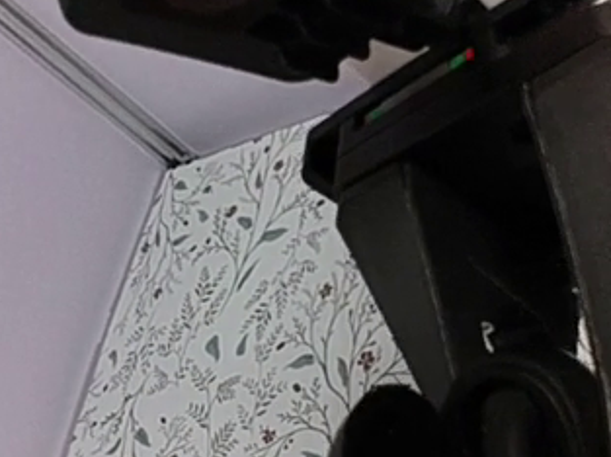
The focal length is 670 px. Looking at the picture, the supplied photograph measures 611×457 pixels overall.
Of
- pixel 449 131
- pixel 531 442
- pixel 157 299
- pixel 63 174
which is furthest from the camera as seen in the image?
pixel 63 174

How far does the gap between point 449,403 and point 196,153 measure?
87.9cm

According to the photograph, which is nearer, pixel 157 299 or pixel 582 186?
pixel 582 186

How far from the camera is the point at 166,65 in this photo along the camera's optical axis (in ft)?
2.635

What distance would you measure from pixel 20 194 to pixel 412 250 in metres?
0.723

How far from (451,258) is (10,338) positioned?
69.1cm

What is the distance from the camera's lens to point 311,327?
57.5cm

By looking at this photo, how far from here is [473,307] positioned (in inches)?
4.67

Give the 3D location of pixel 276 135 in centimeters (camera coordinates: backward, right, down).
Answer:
(-77.4, -3.4, -10.8)

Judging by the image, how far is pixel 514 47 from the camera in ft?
0.374

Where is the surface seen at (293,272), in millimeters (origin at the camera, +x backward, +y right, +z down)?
(-629, -11, 42)

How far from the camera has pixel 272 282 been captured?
2.098 ft

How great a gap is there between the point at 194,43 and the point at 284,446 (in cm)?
47.1

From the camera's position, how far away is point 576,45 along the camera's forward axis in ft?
0.333

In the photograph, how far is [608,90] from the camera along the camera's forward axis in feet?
0.311

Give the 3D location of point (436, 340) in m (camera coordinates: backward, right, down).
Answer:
(-0.112, 0.022, 0.019)

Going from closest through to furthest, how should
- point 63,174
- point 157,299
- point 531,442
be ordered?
point 531,442 < point 157,299 < point 63,174

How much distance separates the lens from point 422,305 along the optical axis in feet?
0.378

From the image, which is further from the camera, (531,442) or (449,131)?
(449,131)

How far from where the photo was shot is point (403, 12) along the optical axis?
0.098 meters

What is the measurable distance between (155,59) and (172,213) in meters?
0.194

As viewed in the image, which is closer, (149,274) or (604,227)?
(604,227)

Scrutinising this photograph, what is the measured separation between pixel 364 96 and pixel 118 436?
0.600 meters
